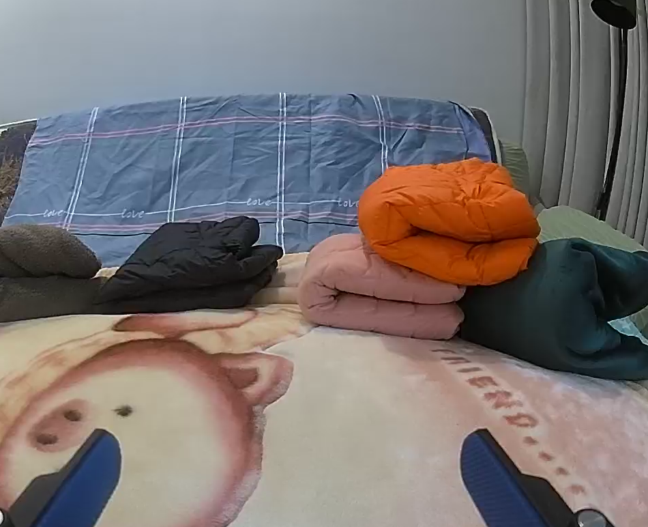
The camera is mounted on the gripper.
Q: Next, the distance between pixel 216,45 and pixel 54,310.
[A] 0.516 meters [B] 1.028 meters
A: [B] 1.028 meters
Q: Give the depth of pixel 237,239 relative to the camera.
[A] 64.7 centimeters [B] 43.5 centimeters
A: [A] 64.7 centimeters
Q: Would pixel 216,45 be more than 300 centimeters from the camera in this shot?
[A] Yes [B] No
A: [B] No
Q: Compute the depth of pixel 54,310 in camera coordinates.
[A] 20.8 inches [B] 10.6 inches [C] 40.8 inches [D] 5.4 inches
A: [A] 20.8 inches
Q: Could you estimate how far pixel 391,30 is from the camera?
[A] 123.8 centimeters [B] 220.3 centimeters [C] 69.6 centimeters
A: [A] 123.8 centimeters
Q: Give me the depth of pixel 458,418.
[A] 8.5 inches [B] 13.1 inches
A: [B] 13.1 inches
